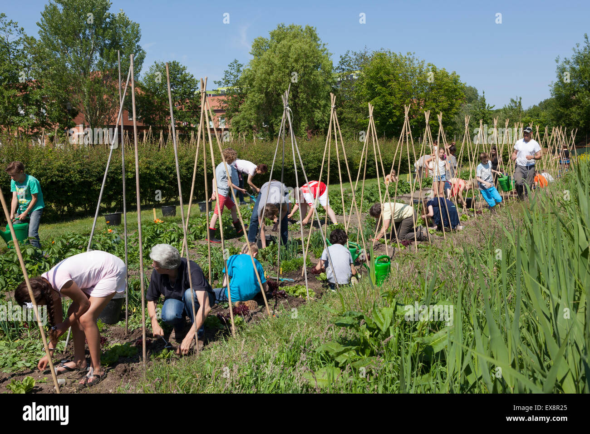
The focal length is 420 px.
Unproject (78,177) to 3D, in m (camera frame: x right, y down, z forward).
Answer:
(-5.22, -0.95, 10.02)

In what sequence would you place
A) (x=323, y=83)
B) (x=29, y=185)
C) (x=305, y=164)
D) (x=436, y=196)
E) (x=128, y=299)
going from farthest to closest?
(x=323, y=83) > (x=305, y=164) > (x=436, y=196) > (x=29, y=185) > (x=128, y=299)

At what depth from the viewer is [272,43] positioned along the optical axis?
33906mm

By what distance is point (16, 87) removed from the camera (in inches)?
701

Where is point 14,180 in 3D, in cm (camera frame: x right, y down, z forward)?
(-387, -50, 574)

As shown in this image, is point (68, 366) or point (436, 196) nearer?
point (68, 366)

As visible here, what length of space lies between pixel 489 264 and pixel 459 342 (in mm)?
1386

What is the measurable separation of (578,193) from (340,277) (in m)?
2.26

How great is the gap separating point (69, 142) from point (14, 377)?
9.16 m

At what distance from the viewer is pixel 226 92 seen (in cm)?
4006

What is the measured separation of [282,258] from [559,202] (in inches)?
133

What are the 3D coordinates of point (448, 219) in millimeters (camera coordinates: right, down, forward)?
(2569, 49, 6941)

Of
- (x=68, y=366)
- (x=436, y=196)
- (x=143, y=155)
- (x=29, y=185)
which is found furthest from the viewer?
(x=143, y=155)

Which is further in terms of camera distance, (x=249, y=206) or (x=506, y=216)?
(x=249, y=206)

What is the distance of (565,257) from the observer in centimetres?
227

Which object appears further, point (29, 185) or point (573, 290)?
point (29, 185)

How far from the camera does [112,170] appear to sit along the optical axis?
35.2 ft

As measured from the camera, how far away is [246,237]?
3.78m

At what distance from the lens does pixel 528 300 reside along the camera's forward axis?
93.7 inches

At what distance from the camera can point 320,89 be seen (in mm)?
31297

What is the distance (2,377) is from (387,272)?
341cm

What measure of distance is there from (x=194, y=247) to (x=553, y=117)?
35.6 meters

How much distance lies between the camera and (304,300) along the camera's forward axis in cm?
439
